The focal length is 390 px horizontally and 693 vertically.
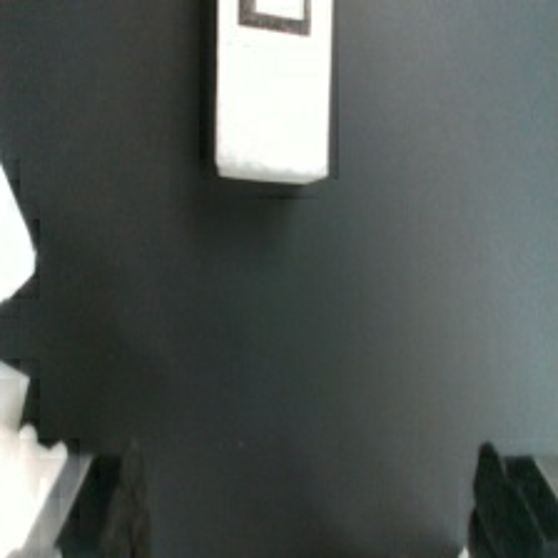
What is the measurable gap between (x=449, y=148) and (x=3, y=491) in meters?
0.16

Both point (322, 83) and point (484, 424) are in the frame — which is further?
point (484, 424)

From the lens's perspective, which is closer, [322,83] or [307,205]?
[322,83]

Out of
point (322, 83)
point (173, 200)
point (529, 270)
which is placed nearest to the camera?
point (322, 83)

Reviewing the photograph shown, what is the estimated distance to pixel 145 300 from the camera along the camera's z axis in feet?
0.44

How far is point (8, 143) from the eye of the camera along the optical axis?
4.94 inches

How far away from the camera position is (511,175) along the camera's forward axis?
0.495 feet

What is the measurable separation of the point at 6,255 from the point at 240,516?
0.299 feet

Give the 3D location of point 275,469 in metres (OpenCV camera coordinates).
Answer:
(-0.003, 0.040, 0.143)

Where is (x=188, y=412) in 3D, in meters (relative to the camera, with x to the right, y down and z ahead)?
(-0.033, 0.027, 0.138)

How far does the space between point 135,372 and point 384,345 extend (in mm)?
89

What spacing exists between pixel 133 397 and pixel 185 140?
0.172 ft

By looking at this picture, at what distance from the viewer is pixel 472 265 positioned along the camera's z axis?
0.15m

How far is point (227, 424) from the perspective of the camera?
14.0 centimetres

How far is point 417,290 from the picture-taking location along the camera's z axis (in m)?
0.15

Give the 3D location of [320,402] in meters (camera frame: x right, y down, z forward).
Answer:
(0.014, 0.026, 0.144)

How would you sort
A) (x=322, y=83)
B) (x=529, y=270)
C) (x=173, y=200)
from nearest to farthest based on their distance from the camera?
1. (x=322, y=83)
2. (x=173, y=200)
3. (x=529, y=270)

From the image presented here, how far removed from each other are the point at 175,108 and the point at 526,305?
13.8 cm

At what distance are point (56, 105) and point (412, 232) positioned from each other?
12.4 centimetres

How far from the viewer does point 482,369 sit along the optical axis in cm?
15.3

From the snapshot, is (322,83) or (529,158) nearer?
(322,83)

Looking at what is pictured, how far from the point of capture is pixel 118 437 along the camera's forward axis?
13.4 centimetres

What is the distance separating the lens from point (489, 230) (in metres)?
0.15
